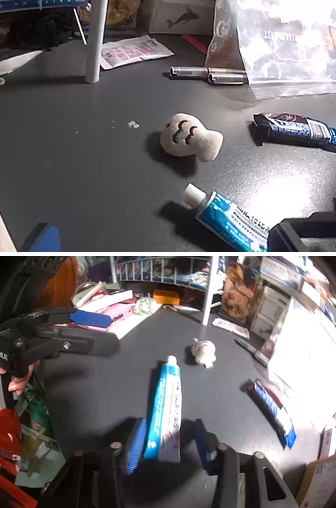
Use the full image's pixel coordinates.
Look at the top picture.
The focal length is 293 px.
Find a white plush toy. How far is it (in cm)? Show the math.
Pixel: (189, 140)
Endpoints: (165, 124), (215, 157)
Apparent size = sqrt((215 - 165)^2 + (157 - 124)^2) = 60 px
Real size: about 4.6 cm
Distance from the camera = focal length * real size / apparent size = 293 * 4.6 / 60 = 22.5 cm
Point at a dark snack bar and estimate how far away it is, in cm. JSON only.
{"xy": [297, 130], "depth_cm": 26.5}
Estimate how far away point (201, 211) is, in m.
0.184
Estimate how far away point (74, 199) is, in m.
0.186
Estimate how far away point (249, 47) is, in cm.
29.7
